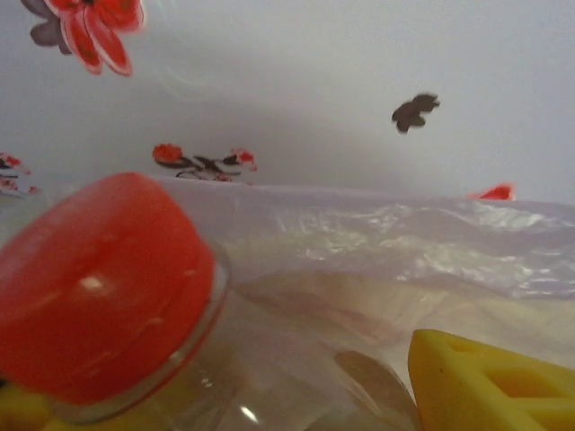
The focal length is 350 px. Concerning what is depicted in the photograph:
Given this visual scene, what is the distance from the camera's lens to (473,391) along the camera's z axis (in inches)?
1.74

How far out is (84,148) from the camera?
0.348 meters

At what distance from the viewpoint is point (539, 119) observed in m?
0.307

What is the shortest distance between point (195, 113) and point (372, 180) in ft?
0.617

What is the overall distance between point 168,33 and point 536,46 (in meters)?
0.273

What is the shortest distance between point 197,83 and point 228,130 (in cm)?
5.1

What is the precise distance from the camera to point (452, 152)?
0.338m

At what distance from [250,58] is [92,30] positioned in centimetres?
11.7

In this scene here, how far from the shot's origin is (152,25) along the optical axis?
0.255 m

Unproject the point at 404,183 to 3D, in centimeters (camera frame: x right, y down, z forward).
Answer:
(12.4, -3.3, 37.2)

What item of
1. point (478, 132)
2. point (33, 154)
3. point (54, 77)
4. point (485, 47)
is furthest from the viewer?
point (33, 154)

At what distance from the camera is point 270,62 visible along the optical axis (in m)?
0.274

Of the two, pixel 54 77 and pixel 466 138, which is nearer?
pixel 54 77

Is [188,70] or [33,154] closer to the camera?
[188,70]

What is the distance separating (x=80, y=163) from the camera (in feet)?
1.195

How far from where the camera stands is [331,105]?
0.303 meters

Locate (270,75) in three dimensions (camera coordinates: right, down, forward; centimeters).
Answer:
(-1.3, -11.2, 28.4)

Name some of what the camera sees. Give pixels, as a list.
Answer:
- pink bag liner (405, 242)
- red-capped bottle (118, 305)
